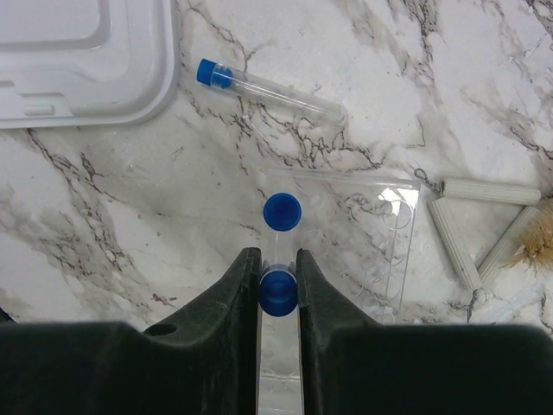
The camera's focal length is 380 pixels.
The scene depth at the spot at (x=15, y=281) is 9.0 inches.
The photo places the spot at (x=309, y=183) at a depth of 8.5 inches.
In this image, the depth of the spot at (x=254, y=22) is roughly 8.1 inches.
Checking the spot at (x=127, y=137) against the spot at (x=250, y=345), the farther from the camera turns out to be the spot at (x=127, y=137).
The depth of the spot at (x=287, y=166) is 8.5 inches.
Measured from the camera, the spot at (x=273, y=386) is 9.1 inches away.
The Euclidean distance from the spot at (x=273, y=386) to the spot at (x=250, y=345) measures 6.1 inches.
